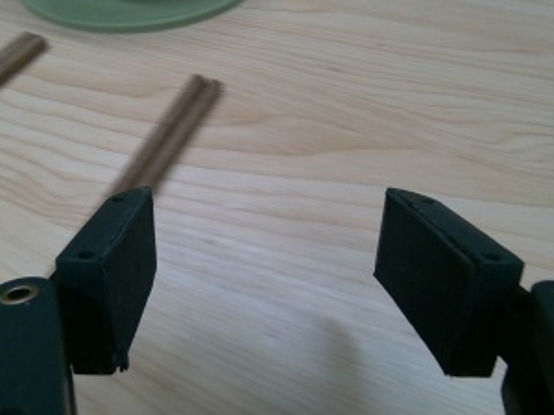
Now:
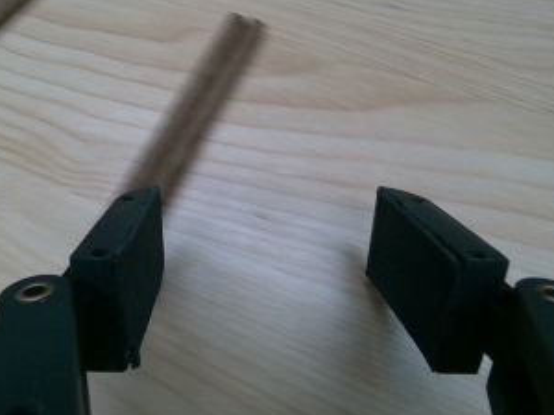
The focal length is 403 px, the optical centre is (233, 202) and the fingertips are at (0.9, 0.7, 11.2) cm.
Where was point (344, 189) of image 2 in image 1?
[282, 220]
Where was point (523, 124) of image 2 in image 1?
[437, 167]
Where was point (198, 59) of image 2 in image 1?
[164, 112]
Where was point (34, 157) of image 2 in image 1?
[20, 192]
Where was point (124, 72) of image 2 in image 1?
[102, 122]
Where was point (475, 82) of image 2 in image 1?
[399, 132]
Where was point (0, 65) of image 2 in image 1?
out of view
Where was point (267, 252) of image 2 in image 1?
[211, 272]
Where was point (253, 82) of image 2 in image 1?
[210, 131]
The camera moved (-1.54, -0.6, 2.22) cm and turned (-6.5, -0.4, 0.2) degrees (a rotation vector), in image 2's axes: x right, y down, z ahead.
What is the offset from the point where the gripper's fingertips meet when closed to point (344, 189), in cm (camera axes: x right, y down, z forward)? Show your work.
Same point in image 1: (282, 220)
Lens distortion: small
Corrected for the turn = (282, 220) rotated by (6.5, 0.4, -0.2) degrees = (285, 174)
Disparity in x = 285 - 344 = -59 px
Pixels from centre = 285 - 233 = 52 px
Depth = (focal length * move right - pixels from centre * move ahead) / disparity = (403 * (-1.54) - 52 * 2.22) / (-59) = (-620.62 - 115.44) / (-59) = -736.06 / (-59) = 12.5 cm
Right of the camera = (x - centre x) * depth / focal length = (344 - 233) * 12.5 / 403 = 3.4 cm
Down from the camera = (y - centre y) * depth / focal length = (189 - 202) * 12.5 / 403 = -0.4 cm
From the fingertips = (right, down, depth) - fingertips = (3.4, -0.4, 12.5) - (0.9, 0.7, 11.2) = (2.5, -1.1, 1.3) cm
Between the fingers? no
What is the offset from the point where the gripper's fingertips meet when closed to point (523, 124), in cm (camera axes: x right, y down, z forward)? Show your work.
Same point in image 1: (437, 167)
Lens distortion: small
Corrected for the turn = (437, 167) rotated by (6.5, 0.4, -0.2) degrees = (444, 119)
Disparity in x = 444 - 523 = -79 px
Pixels from centre = 444 - 233 = 211 px
Depth = (focal length * move right - pixels from centre * move ahead) / disparity = (403 * (-1.54) - 211 * 2.22) / (-79) = (-620.62 - 468.42) / (-79) = -1089.04 / (-79) = 13.8 cm
Right of the camera = (x - centre x) * depth / focal length = (523 - 233) * 13.8 / 403 = 9.9 cm
Down from the camera = (y - centre y) * depth / focal length = (124 - 202) * 13.8 / 403 = -2.7 cm
From the fingertips = (right, down, depth) - fingertips = (9.9, -2.7, 13.8) - (0.9, 0.7, 11.2) = (9.0, -3.4, 2.6) cm
Between the fingers? no
